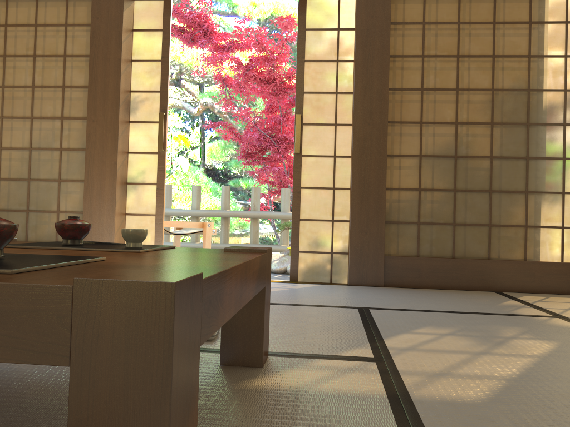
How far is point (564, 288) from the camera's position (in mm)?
3512

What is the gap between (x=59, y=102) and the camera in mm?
3944

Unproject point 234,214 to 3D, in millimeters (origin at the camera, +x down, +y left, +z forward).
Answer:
(11, 654, 6405)

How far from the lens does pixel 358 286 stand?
11.6 feet

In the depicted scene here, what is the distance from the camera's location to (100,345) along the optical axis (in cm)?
61

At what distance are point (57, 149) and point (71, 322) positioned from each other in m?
3.72

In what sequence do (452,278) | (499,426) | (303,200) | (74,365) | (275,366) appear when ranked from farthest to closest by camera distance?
(303,200)
(452,278)
(275,366)
(499,426)
(74,365)

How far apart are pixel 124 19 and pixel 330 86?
5.54 ft

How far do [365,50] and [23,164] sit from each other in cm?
284

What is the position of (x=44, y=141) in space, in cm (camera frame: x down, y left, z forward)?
(-58, 192, 395)

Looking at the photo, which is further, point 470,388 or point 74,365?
point 470,388

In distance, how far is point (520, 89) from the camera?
11.9ft

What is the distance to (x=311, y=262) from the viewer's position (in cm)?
384

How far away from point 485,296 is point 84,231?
2.65 metres

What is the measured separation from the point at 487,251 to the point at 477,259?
112 mm

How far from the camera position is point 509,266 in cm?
355

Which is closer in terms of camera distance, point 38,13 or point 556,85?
point 556,85

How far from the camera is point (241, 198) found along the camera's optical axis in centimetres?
1003

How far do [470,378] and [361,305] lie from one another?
1.27m

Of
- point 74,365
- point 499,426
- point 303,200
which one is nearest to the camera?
point 74,365

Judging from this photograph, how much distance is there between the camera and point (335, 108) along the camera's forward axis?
12.6ft

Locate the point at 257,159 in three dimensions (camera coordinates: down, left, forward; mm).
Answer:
(-765, 388, 6955)

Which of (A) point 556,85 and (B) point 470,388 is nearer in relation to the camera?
(B) point 470,388
